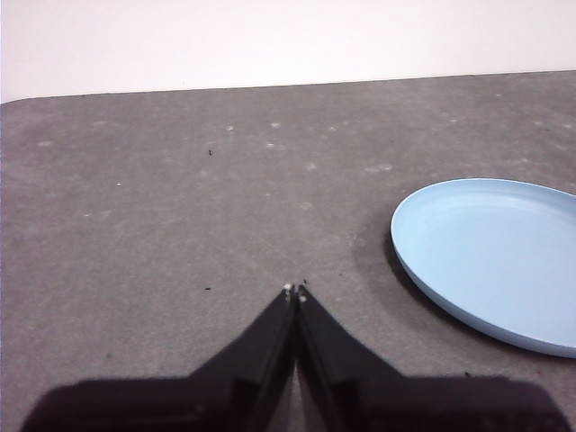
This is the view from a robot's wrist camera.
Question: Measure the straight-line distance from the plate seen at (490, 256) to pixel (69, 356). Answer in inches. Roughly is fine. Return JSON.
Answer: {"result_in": 12}

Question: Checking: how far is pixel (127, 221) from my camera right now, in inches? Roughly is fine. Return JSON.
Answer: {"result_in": 15}

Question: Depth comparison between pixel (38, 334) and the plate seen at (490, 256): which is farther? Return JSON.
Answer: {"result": "plate seen at (490, 256)"}

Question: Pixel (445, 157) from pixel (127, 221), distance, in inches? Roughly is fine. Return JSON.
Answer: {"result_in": 15}

